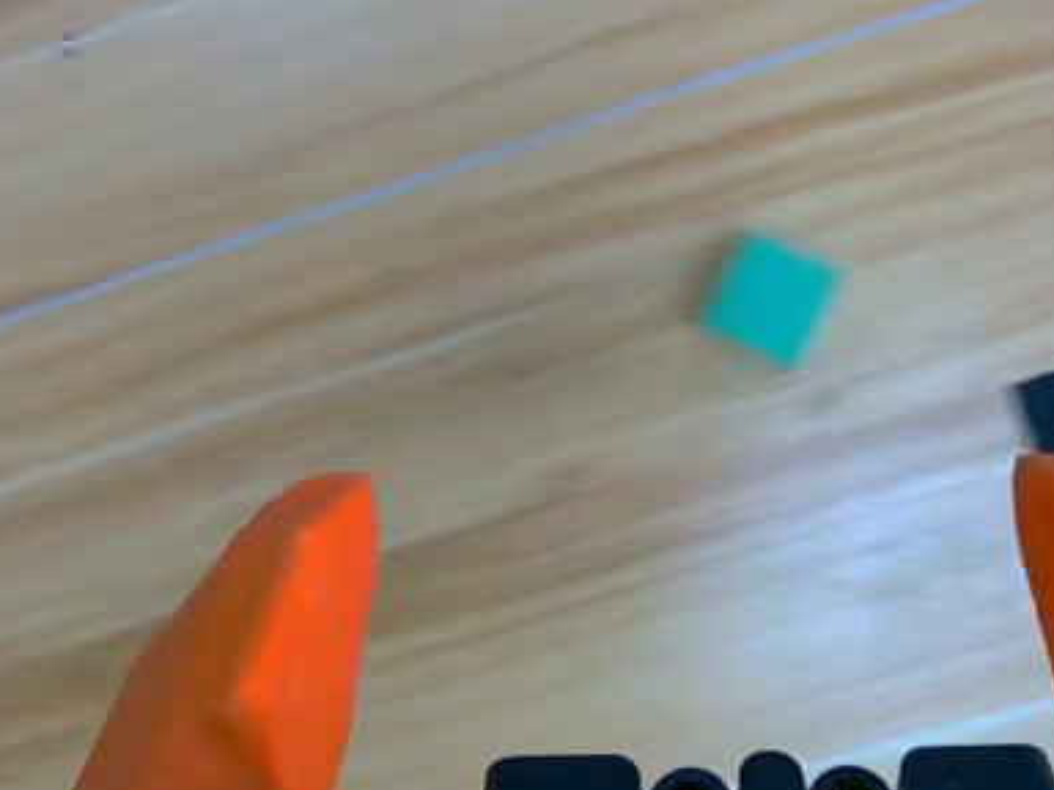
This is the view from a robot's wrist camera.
Q: Looking at the green cube, how wide is it?
A: 59 millimeters B: 87 millimeters C: 130 millimeters D: 40 millimeters
A: D
